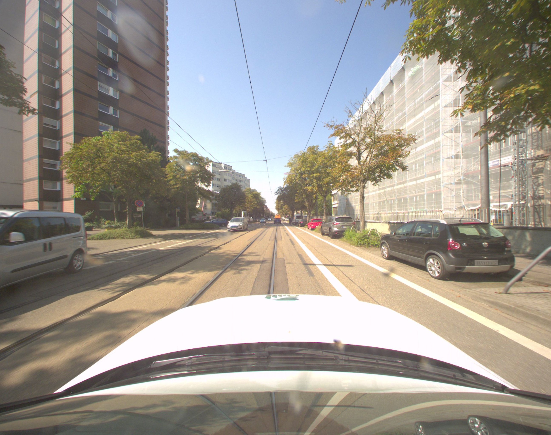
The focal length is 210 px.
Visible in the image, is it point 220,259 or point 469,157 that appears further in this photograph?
point 469,157

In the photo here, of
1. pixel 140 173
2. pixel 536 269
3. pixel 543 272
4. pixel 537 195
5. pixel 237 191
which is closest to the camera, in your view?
pixel 543 272

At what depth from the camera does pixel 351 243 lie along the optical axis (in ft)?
36.2

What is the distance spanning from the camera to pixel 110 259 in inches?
320

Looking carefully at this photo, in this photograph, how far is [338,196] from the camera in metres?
54.7

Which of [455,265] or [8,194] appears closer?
[455,265]

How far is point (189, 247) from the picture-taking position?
10.6m

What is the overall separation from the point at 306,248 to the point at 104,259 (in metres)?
8.47

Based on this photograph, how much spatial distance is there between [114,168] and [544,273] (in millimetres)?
19901

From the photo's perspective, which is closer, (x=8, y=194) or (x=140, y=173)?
(x=140, y=173)

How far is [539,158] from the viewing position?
10.4 metres

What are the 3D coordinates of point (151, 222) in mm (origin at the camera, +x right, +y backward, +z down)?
(-17529, -28138, 775)

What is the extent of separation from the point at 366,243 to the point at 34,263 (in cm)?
1084

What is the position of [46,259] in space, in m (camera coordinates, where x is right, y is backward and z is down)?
(-5.50, -4.88, 1.01)

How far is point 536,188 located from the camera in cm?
1067

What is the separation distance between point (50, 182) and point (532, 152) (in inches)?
1895

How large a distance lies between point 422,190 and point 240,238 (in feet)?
69.0

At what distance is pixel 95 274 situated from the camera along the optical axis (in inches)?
220

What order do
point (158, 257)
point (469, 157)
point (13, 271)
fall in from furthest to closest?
point (469, 157), point (158, 257), point (13, 271)

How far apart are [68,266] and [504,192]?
863 inches

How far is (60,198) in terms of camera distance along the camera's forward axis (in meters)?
27.8

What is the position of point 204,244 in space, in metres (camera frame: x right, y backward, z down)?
(-4.29, -11.81, 1.61)

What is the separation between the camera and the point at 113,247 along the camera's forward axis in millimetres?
11705
